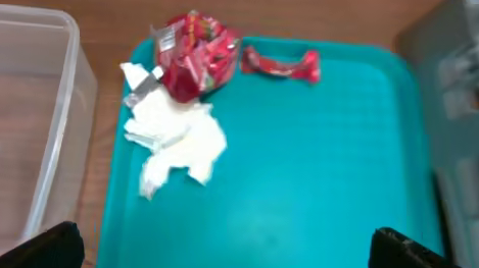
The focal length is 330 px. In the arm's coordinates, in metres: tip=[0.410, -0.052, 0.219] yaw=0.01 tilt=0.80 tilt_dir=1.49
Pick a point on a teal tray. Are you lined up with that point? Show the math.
Teal tray: pixel (252, 239)
Going straight down, the gripper lands at: (204, 240)
Offset right in the picture: about 0.044 m
Offset up in the picture: about 0.002 m
Picture right, in the arm's axes = (cos(yaw), sin(yaw)) = (cos(0.01), sin(0.01)) = (1.000, 0.010)
Picture up, in the arm's axes = (-sin(yaw), cos(yaw)) = (-0.010, 1.000)
Move = offset right * picture right + offset up * picture up = 0.044 * (1.000, 0.010) + 0.002 * (-0.010, 1.000) = (0.044, 0.002) m
Goal = tip + move = (0.410, -0.052) + (0.044, 0.002) = (0.454, -0.050) m
Distance to move = sqrt(0.044^2 + 0.002^2) = 0.044 m
Lined up (within 0.02 m)? 0.044 >= 0.02, so no
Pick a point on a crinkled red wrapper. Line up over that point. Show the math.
Crinkled red wrapper: pixel (198, 44)
Going straight down, the gripper lands at: (204, 240)
Offset right in the picture: about -0.012 m
Offset up in the picture: about 0.173 m
Picture right, in the arm's axes = (cos(yaw), sin(yaw)) = (cos(0.01), sin(0.01)) = (1.000, 0.010)
Picture up, in the arm's axes = (-sin(yaw), cos(yaw)) = (-0.010, 1.000)
Move = offset right * picture right + offset up * picture up = -0.012 * (1.000, 0.010) + 0.173 * (-0.010, 1.000) = (-0.014, 0.173) m
Goal = tip + move = (0.410, -0.052) + (-0.014, 0.173) = (0.396, 0.121) m
Distance to move = sqrt((-0.014)^2 + 0.173^2) = 0.174 m
Lined up already (within 0.02 m)? 0.174 >= 0.02, so no
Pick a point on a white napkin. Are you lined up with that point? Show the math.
White napkin: pixel (173, 127)
Going straight down, the gripper lands at: (204, 240)
Offset right in the picture: about -0.032 m
Offset up in the picture: about 0.096 m
Picture right, in the arm's axes = (cos(yaw), sin(yaw)) = (cos(0.01), sin(0.01)) = (1.000, 0.010)
Picture up, in the arm's axes = (-sin(yaw), cos(yaw)) = (-0.010, 1.000)
Move = offset right * picture right + offset up * picture up = -0.032 * (1.000, 0.010) + 0.096 * (-0.010, 1.000) = (-0.033, 0.096) m
Goal = tip + move = (0.410, -0.052) + (-0.033, 0.096) = (0.377, 0.044) m
Distance to move = sqrt((-0.033)^2 + 0.096^2) = 0.102 m
Lined up (within 0.02 m)? 0.102 >= 0.02, so no
